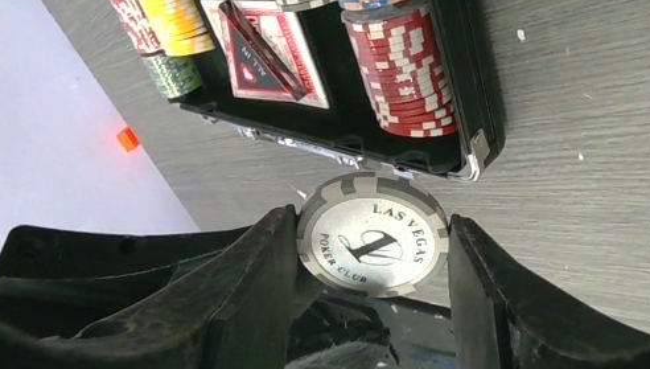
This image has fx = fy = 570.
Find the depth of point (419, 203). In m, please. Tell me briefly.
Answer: The range from the camera to point (419, 203) is 0.140 metres.
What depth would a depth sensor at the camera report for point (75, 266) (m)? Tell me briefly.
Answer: The z-distance from the camera to point (75, 266) is 0.199 metres.
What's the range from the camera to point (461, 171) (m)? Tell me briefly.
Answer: From where the picture was taken, point (461, 171) is about 0.257 metres away.
